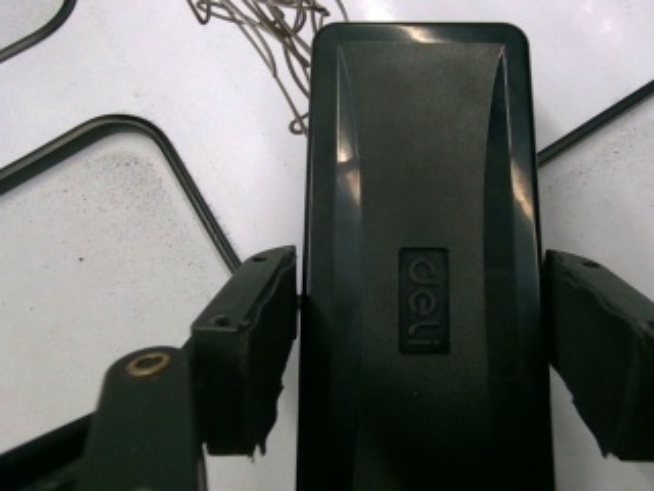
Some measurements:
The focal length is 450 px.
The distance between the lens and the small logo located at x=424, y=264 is 3 in.
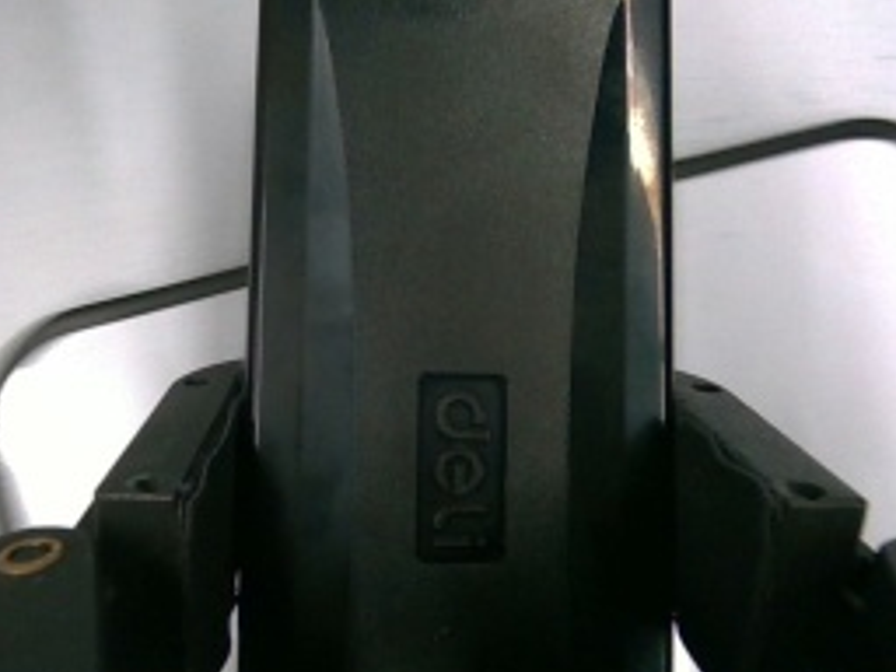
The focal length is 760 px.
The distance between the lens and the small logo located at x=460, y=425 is 3 in.
